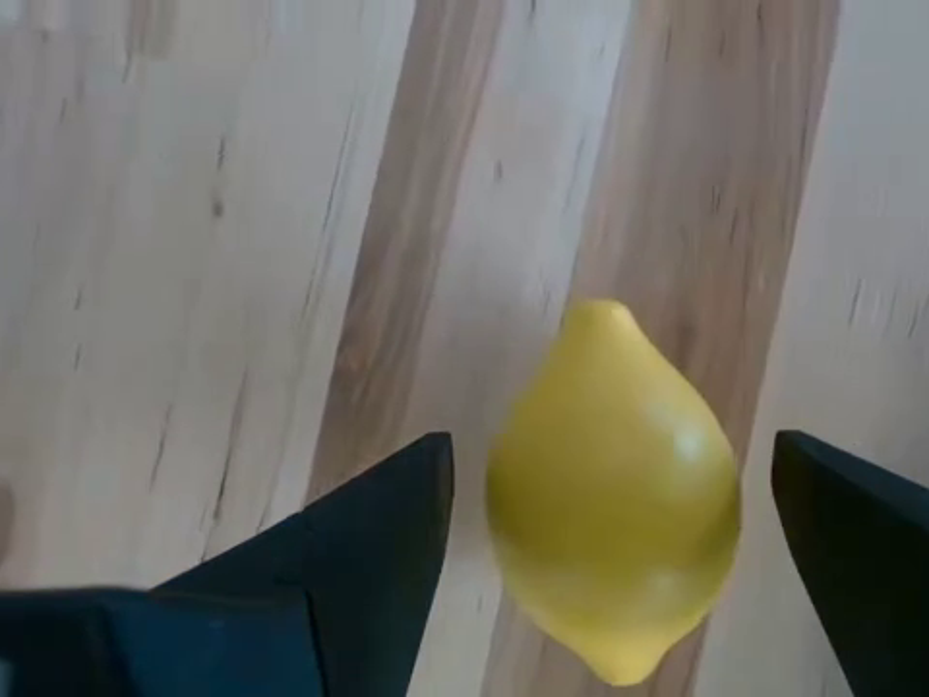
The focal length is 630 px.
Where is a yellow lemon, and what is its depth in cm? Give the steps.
Pixel: (612, 490)
Opposite edges: (518, 607), (696, 392)
Apparent size = √((696 - 518)² + (607 - 392)²) = 279 px
Physical size ≈ 4.4 cm
Distance = focal length × physical size / apparent size = 630 × 4.4 / 279 = 9.9 cm
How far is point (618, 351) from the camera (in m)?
0.097
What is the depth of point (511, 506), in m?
0.096
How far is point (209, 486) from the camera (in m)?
0.129
